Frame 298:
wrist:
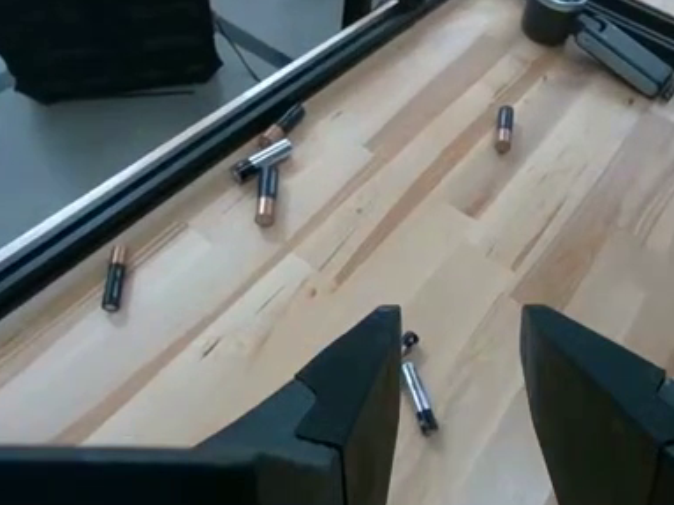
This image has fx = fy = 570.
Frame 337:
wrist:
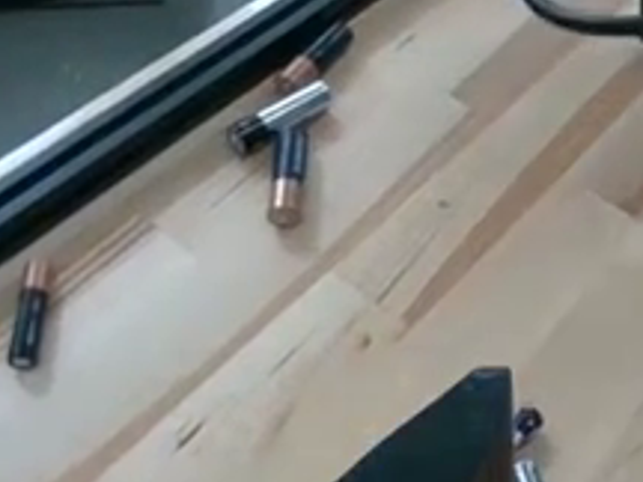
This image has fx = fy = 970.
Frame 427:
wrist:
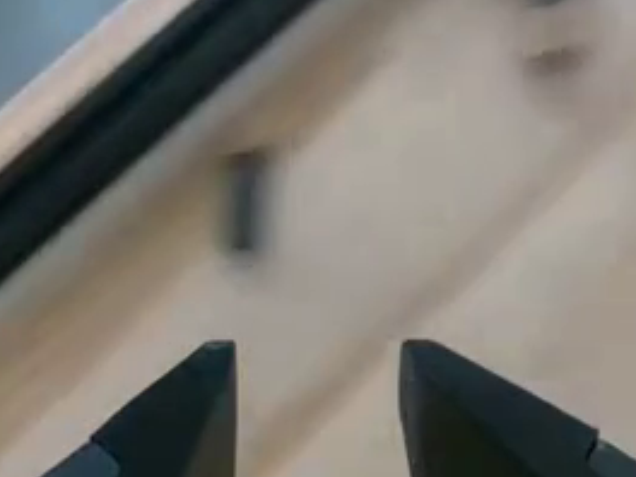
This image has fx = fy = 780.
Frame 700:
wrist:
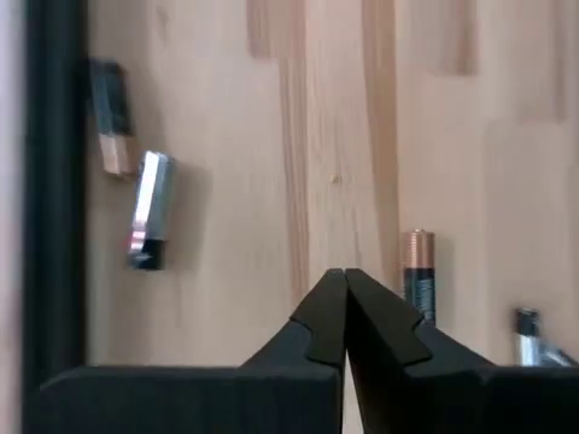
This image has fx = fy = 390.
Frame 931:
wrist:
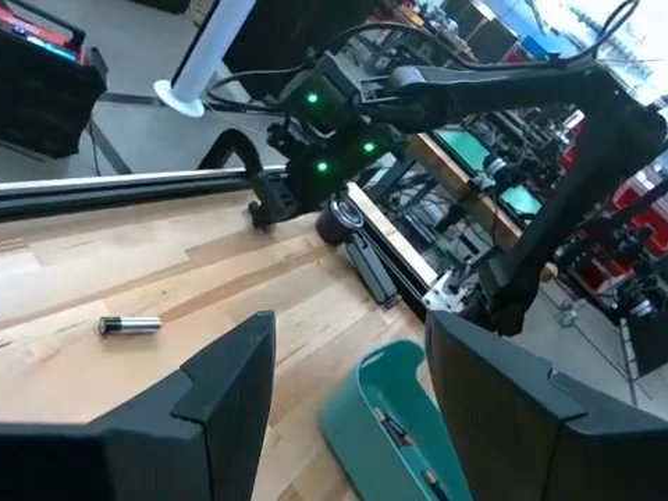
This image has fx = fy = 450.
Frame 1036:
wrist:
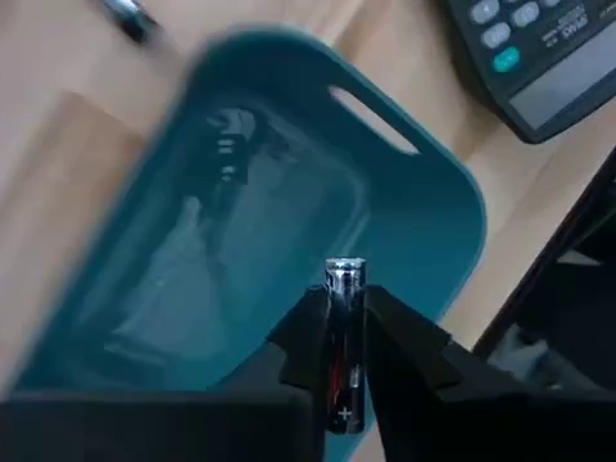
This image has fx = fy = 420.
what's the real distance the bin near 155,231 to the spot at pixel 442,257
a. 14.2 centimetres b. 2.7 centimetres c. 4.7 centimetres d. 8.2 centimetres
a
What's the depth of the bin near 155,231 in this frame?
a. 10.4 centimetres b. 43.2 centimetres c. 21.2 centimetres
c
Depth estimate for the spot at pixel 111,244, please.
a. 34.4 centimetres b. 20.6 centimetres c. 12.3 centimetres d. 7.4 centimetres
b
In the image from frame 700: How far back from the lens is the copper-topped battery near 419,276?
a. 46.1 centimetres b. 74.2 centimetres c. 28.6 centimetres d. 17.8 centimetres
d
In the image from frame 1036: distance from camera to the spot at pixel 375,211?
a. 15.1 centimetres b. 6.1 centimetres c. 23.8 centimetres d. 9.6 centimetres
c
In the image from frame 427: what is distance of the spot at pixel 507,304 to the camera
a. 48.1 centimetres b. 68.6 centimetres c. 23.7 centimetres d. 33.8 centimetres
c
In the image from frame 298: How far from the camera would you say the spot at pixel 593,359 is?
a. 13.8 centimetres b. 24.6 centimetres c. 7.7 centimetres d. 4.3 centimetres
c
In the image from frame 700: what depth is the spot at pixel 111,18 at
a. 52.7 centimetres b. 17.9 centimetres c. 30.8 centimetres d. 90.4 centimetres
b
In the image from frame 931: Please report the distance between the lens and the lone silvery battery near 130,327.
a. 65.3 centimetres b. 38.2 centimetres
b
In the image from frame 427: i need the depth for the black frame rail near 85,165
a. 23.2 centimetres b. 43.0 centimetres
a
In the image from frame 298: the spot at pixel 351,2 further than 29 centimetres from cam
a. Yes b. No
a
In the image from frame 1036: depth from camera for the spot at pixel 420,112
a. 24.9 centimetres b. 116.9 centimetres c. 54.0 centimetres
a
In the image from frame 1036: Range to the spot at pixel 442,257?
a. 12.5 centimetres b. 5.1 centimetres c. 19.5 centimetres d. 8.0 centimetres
c
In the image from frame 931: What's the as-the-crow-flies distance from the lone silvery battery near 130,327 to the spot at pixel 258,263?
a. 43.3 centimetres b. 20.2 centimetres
b
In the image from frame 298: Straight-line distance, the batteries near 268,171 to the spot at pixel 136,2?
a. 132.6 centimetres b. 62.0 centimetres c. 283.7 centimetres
a
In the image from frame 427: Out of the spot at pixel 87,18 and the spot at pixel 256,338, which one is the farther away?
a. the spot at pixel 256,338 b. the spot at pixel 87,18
b
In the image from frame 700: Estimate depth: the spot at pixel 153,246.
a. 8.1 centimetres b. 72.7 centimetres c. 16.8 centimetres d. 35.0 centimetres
c
